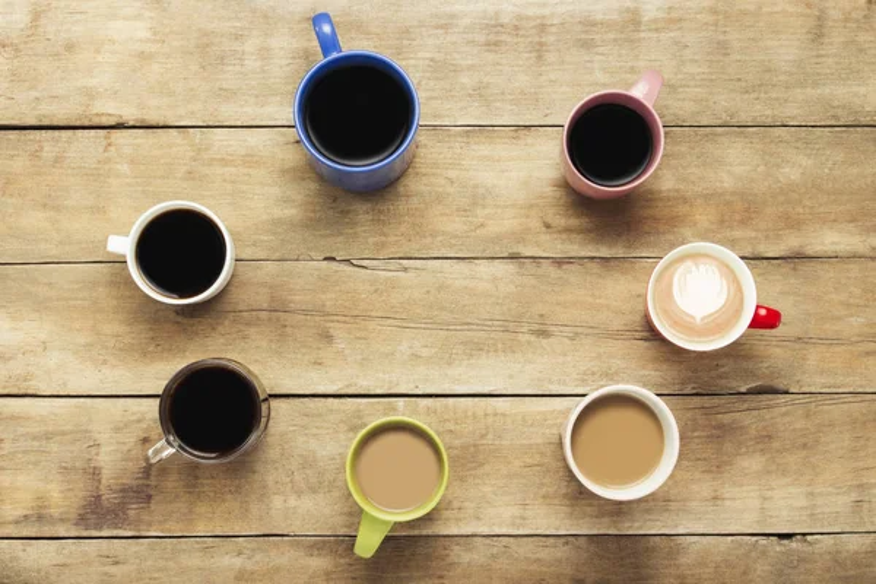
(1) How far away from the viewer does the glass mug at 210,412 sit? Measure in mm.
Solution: about 951 millimeters
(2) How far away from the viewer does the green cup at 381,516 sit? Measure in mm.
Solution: about 931 millimeters
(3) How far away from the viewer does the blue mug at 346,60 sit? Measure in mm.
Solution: about 937 millimeters
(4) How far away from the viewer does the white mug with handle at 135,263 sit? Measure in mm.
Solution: about 946 millimeters
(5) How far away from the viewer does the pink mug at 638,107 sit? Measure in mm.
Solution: about 952 millimeters
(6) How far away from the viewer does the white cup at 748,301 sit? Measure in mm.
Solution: about 954 millimeters
